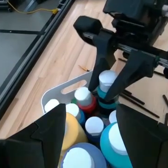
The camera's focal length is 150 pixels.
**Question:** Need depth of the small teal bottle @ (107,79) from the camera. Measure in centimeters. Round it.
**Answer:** Roughly 21 cm.

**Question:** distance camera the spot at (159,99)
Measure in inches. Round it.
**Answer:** Roughly 13 in.

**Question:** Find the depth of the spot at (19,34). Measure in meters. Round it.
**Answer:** Roughly 2.17 m.

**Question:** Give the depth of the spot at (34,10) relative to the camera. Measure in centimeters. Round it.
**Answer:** Roughly 249 cm.

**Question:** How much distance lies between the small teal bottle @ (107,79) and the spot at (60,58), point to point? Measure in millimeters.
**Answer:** Roughly 282 mm.

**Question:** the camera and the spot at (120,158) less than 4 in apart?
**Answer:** No.

